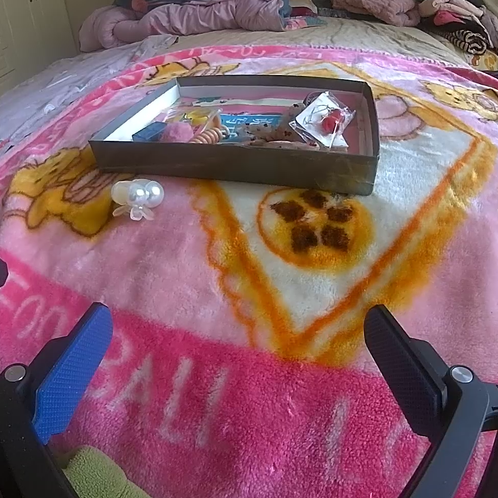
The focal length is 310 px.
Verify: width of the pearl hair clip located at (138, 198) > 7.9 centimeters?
No
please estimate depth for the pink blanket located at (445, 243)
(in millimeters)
204 millimeters
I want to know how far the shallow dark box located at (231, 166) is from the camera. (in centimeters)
28.1 centimeters
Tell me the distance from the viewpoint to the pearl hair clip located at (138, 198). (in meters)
0.248 meters
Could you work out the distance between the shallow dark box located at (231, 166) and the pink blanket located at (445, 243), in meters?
0.195 meters
